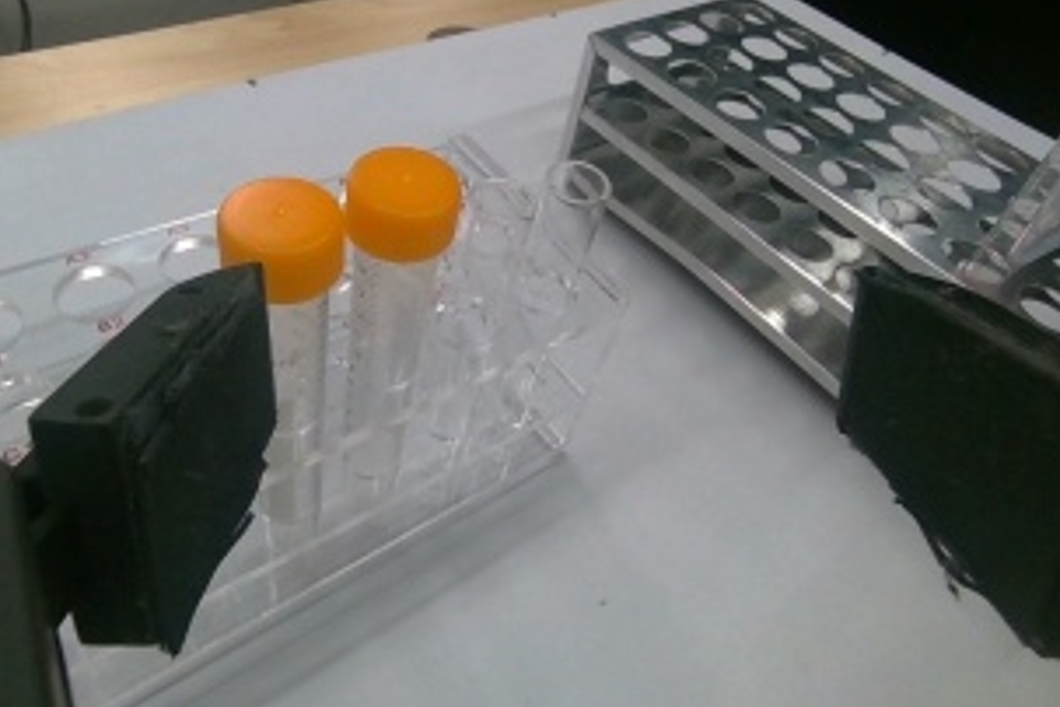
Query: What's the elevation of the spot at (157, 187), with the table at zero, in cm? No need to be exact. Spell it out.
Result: zero centimetres
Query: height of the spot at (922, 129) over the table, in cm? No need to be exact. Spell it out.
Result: eight centimetres
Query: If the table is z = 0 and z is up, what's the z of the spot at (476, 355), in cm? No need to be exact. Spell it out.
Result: seven centimetres
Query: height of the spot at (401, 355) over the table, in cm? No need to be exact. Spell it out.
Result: eight centimetres
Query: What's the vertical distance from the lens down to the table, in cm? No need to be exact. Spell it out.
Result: twenty centimetres
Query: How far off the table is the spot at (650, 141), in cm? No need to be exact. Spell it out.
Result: four centimetres
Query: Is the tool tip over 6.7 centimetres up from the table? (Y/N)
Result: Y
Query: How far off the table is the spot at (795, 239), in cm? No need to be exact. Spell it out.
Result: four centimetres
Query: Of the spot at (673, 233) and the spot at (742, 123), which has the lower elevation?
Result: the spot at (673, 233)
